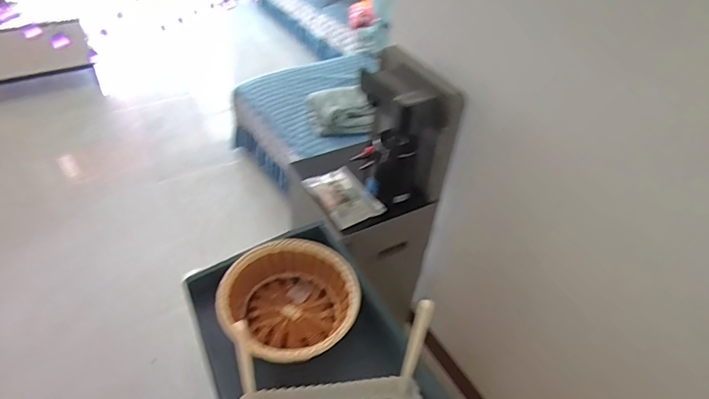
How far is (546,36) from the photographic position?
2.805 feet

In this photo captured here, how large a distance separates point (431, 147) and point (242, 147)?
1.61 m

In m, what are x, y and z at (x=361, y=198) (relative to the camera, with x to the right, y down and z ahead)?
(0.019, -0.004, 1.230)

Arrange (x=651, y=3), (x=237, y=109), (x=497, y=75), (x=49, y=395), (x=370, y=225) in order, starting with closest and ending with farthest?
1. (x=651, y=3)
2. (x=497, y=75)
3. (x=370, y=225)
4. (x=49, y=395)
5. (x=237, y=109)

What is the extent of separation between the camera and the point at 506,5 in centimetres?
92.1

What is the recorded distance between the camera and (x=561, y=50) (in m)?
0.85

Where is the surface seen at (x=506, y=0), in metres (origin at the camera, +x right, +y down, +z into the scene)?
(0.309, -0.405, 0.920)

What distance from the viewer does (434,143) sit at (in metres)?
1.15

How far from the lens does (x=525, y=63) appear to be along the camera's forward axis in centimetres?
89.2

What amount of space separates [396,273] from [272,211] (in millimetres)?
1141

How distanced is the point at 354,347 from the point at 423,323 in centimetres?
33.6

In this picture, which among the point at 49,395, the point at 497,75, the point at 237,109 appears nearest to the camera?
the point at 497,75

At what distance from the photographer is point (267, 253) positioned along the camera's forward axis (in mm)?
872

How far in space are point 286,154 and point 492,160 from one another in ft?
4.23

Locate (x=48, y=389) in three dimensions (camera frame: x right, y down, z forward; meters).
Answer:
(-1.370, 0.848, 1.982)

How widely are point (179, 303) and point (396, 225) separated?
4.169ft

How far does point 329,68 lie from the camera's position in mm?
2568

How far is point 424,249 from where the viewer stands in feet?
4.49

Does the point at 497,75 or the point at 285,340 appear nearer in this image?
the point at 285,340

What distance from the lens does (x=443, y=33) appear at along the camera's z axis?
1.14m

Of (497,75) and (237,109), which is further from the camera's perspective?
(237,109)

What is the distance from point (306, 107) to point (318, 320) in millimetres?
1572
